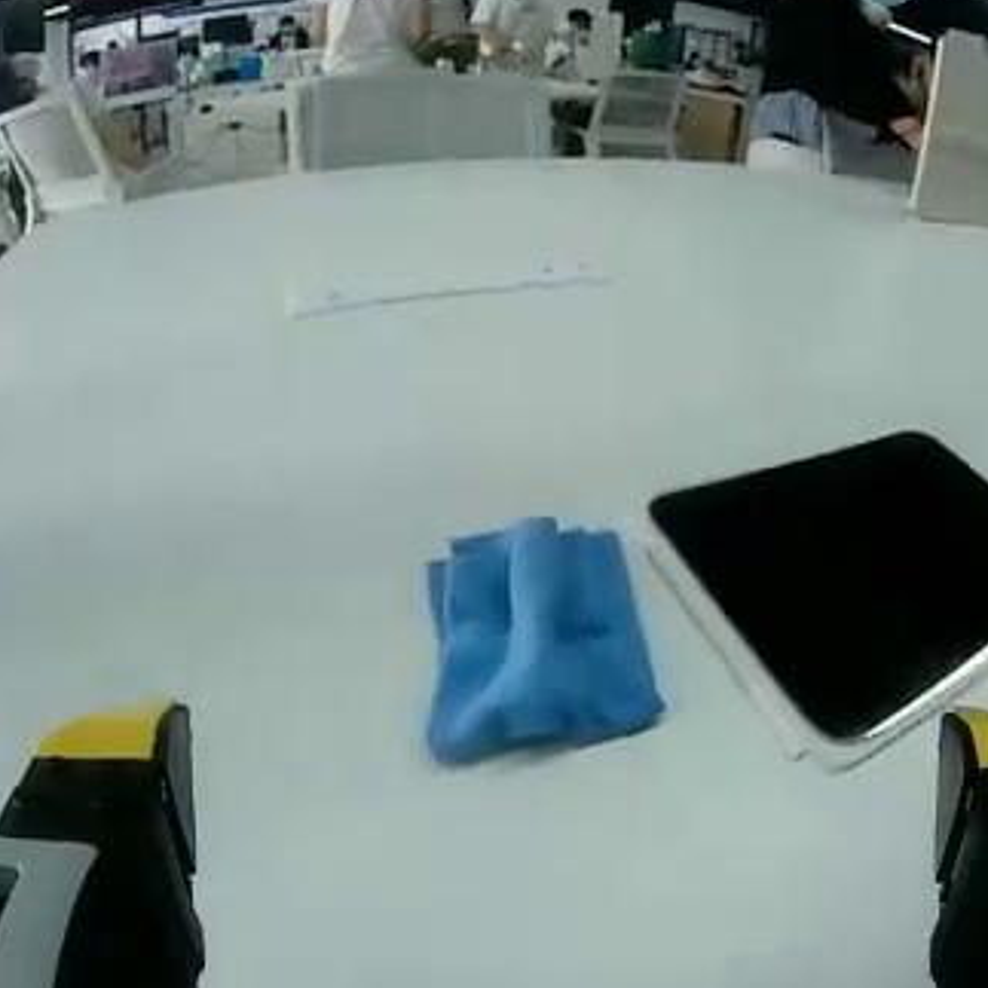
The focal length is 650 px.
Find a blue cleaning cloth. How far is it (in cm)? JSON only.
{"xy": [546, 665], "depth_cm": 23.6}
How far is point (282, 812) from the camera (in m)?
0.195
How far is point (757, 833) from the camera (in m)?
0.197
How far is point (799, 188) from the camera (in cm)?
122.7
